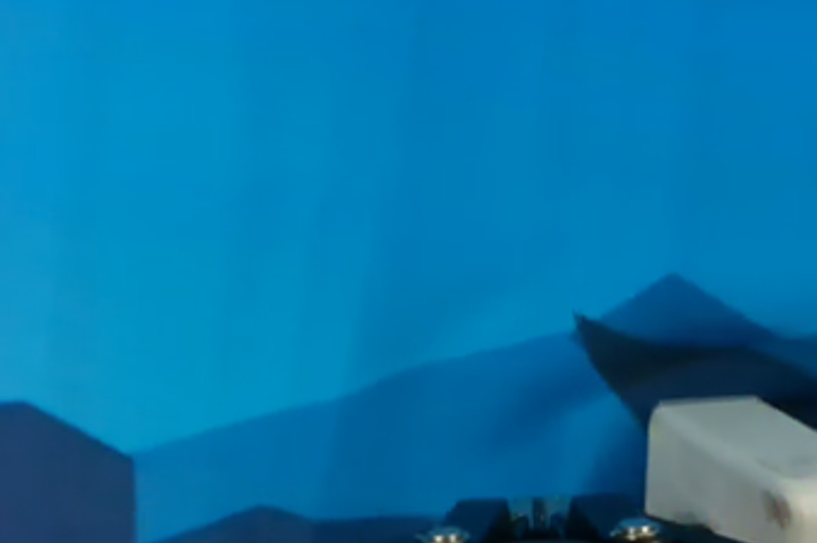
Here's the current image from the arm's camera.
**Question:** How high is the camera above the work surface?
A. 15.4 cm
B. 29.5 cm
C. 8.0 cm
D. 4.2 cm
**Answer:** B

